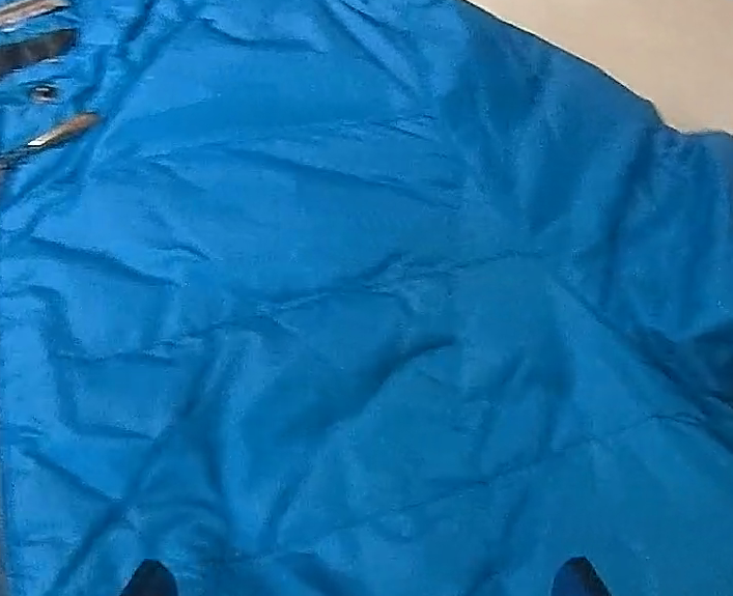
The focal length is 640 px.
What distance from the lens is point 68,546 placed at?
0.132m

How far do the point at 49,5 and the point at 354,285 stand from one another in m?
0.181

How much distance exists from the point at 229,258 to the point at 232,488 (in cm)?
6.5

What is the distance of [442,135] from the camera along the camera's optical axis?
0.211 metres

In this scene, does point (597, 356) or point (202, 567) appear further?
point (597, 356)

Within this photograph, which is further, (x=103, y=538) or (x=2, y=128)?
(x=2, y=128)

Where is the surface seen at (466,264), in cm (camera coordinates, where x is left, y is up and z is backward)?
(-2.9, 1.0, -18.8)

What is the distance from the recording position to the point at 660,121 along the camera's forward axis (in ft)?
0.757

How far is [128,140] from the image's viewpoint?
0.192m

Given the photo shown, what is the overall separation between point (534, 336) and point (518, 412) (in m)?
0.025

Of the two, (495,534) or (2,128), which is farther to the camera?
(2,128)

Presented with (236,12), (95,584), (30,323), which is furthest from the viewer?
(236,12)

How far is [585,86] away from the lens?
0.751ft

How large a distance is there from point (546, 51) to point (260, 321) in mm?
161

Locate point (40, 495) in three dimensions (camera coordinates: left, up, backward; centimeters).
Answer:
(8.2, -4.6, -13.7)

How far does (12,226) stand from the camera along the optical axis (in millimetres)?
173

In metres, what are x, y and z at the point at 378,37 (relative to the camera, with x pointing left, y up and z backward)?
(-0.004, 0.097, -0.222)

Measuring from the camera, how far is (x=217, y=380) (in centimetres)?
15.9

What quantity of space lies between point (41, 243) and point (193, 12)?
0.106 metres

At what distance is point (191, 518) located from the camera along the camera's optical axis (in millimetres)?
140

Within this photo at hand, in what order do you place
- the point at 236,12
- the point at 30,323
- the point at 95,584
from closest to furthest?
the point at 95,584 < the point at 30,323 < the point at 236,12

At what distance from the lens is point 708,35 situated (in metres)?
0.309

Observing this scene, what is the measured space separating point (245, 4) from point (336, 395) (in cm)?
15.4
